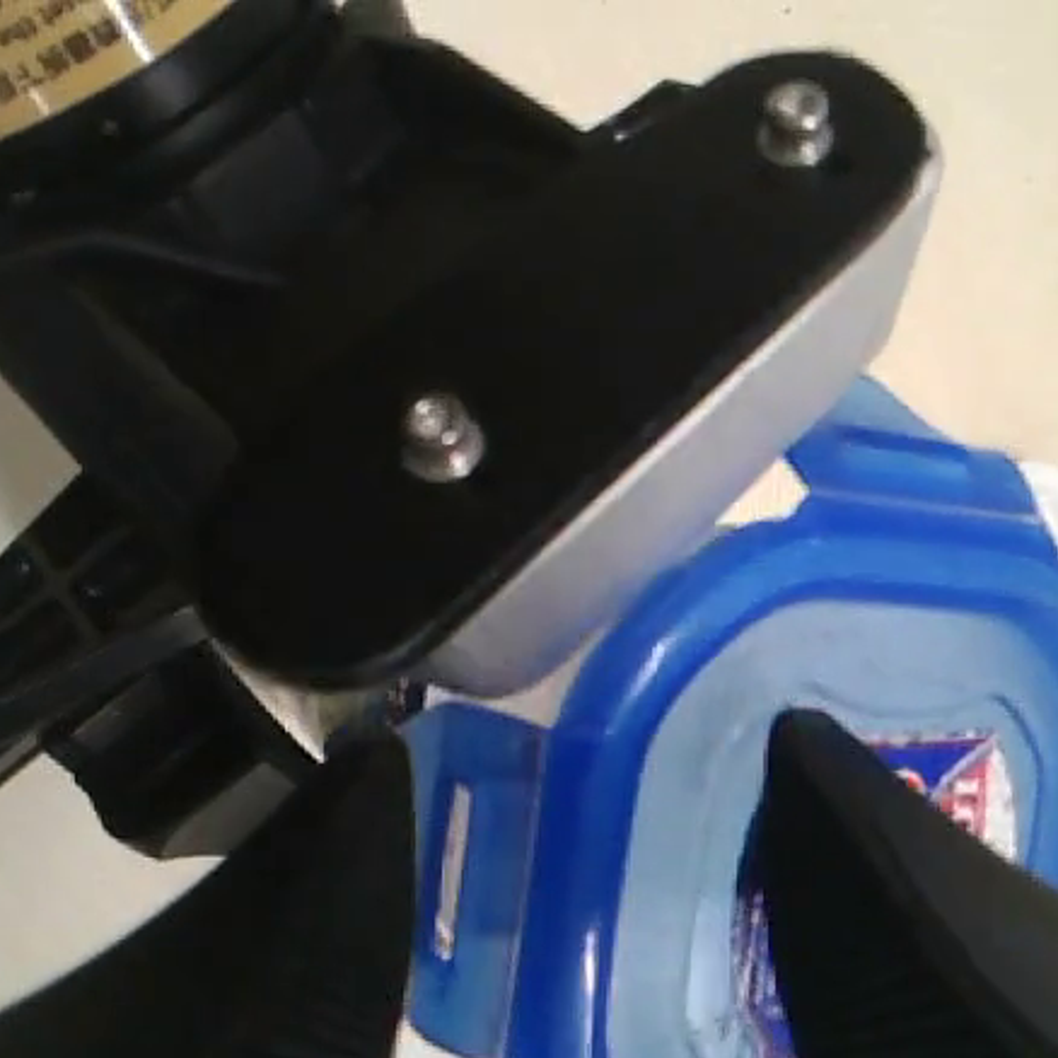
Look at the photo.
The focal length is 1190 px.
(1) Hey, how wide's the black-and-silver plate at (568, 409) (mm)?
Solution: Around 31 mm
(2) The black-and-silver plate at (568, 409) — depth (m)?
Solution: Around 0.092 m
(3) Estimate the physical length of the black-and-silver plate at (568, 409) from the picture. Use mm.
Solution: Around 70 mm
